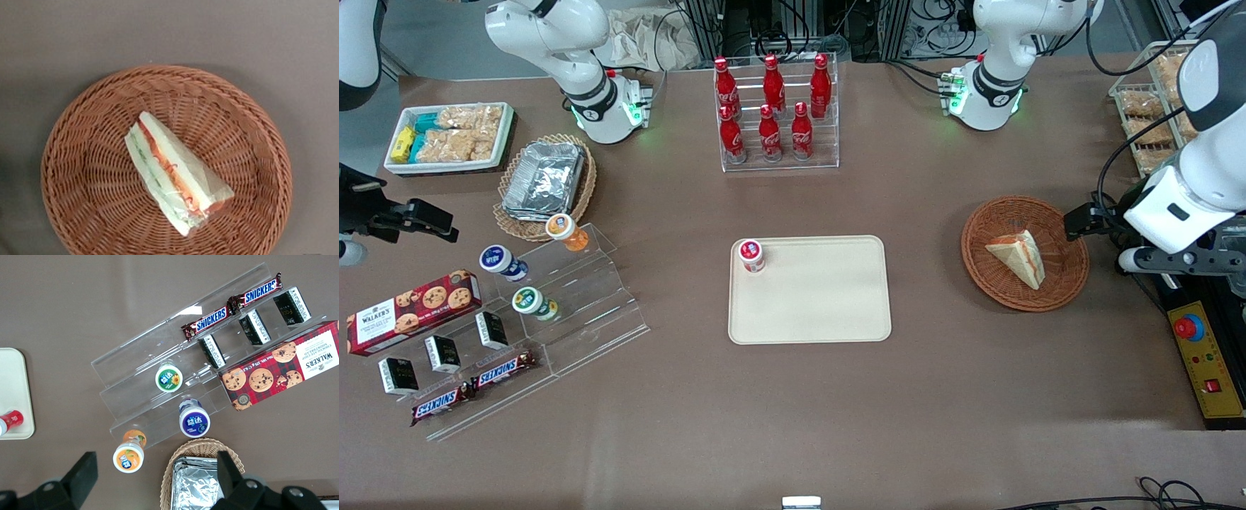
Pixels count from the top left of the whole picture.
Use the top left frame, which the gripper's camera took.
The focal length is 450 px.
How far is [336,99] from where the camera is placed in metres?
0.530

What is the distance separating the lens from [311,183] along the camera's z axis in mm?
565

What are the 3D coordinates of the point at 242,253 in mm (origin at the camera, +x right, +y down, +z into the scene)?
(94, 160, 567)

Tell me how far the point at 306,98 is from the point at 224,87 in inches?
4.60

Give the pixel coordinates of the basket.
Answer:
(88, 211)

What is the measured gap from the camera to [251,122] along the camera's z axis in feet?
1.652

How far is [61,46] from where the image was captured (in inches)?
21.96

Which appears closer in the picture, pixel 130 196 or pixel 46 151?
pixel 46 151

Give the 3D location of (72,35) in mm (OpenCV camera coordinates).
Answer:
(-115, -111, 552)

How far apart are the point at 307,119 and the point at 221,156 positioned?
0.117 meters

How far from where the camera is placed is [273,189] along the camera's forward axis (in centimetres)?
52.8

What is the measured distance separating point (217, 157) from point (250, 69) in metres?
0.116

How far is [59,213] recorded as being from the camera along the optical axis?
0.564m

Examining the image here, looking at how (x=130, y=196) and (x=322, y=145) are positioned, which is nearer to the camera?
(x=322, y=145)

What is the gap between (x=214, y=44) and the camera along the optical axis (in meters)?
0.532

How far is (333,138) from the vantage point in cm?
54.4

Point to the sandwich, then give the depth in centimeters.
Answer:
(174,173), 48.2 centimeters

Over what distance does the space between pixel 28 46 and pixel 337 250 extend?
0.477 meters

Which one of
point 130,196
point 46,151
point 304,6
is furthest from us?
point 130,196
